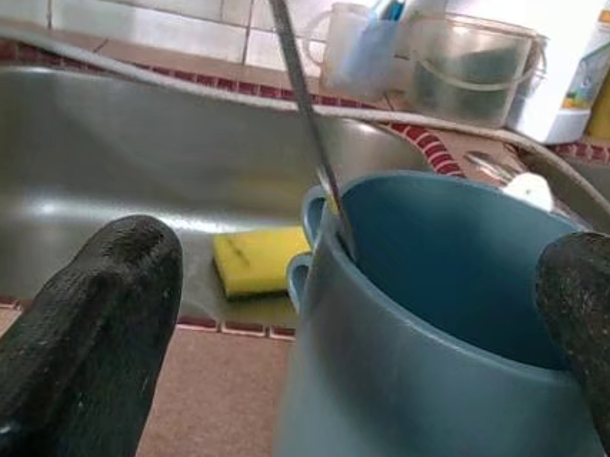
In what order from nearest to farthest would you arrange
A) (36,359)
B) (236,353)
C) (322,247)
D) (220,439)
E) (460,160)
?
(36,359) → (322,247) → (220,439) → (236,353) → (460,160)

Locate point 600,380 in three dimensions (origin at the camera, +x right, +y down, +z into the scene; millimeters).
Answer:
(42, 22, 81)

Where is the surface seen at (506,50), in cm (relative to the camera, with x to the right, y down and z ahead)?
(17.8, -15.8, 49.5)

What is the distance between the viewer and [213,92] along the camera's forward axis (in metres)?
0.513

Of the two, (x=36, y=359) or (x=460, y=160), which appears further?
(x=460, y=160)

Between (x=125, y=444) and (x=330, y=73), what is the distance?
1.682 feet

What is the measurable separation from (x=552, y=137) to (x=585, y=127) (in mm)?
105

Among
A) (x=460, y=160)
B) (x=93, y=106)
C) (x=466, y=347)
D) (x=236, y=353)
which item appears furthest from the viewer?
(x=93, y=106)

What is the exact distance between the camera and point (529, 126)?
21.82 inches

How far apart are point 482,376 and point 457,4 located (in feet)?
1.819

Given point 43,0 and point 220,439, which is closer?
point 220,439

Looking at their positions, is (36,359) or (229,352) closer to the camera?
(36,359)

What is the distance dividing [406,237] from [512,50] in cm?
38.9

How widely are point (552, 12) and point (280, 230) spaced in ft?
1.085

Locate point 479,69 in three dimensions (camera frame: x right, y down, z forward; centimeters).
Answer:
(15.3, -14.0, 49.3)

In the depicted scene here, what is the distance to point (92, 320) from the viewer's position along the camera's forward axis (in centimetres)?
6.9

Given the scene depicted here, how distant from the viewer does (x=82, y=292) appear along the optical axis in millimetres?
73

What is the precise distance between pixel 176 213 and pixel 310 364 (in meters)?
0.459

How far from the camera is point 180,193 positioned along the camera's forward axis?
570 millimetres

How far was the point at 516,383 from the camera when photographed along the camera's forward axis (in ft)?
0.347

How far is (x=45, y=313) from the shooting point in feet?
0.227

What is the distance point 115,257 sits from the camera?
0.275 feet

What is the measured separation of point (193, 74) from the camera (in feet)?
1.743
